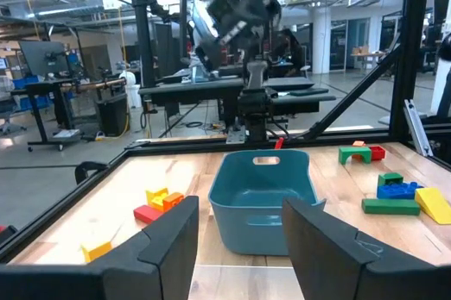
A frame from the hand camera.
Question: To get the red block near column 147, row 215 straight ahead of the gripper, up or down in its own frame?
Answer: Down.

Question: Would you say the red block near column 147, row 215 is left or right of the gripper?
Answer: Left.

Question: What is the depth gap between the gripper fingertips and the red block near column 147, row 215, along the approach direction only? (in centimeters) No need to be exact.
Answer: Approx. 30cm.

